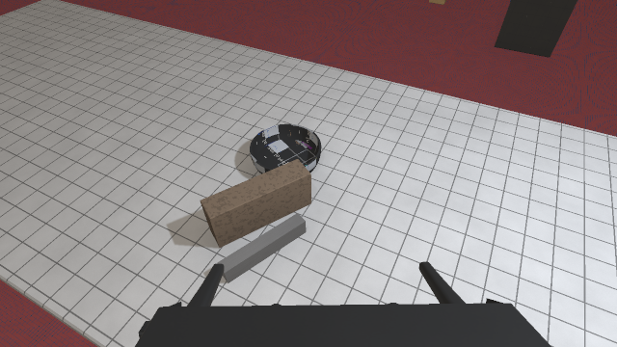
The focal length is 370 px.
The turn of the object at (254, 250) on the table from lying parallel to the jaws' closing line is 37°.
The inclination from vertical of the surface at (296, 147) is 90°.
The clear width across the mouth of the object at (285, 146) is 3.3 in.
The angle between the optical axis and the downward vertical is 45°.
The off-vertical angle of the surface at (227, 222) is 0°.
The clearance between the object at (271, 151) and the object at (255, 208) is 0.2 in.
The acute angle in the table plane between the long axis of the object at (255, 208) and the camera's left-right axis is 31°.
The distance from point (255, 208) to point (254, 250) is 1.7 in.
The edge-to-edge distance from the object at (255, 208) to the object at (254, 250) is 0.7 in.
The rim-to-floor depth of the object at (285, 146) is 0.8 in.
